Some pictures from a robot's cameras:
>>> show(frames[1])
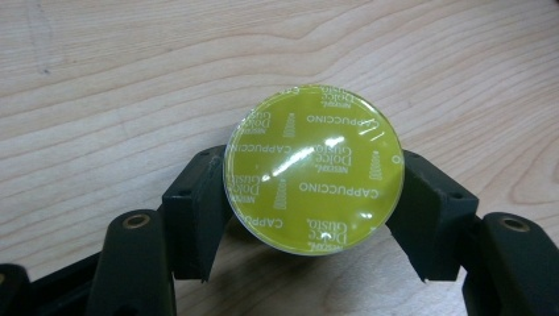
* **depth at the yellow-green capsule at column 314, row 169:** 0.080 metres
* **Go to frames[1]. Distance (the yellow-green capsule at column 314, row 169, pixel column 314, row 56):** 0.089 metres
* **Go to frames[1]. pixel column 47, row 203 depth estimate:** 0.108 metres
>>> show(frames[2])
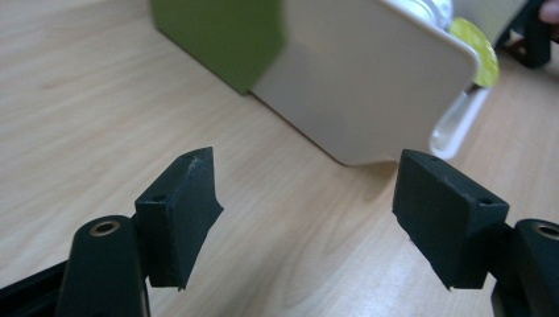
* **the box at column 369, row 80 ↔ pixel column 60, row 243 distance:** 0.188 metres
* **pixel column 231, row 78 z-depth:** 0.231 metres
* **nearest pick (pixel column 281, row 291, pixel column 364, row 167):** pixel column 281, row 291
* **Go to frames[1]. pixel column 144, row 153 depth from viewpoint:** 0.120 metres
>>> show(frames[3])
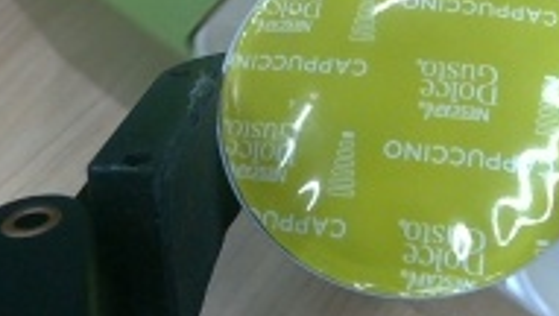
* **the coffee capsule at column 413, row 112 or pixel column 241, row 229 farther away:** pixel column 241, row 229
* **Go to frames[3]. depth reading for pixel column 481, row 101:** 0.078 metres
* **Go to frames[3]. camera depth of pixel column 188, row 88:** 0.088 metres
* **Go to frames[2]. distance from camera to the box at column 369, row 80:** 0.154 metres
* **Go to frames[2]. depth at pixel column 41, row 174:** 0.171 metres
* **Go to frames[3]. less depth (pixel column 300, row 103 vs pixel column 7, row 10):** pixel column 300, row 103
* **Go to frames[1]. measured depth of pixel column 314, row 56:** 0.149 metres
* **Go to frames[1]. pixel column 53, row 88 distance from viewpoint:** 0.127 metres
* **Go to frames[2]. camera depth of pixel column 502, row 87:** 0.311 metres
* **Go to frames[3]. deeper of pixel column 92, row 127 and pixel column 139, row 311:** pixel column 92, row 127
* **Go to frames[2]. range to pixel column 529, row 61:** 0.338 metres
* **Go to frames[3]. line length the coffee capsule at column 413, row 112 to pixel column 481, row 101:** 0.009 metres
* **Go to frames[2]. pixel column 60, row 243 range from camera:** 0.152 metres
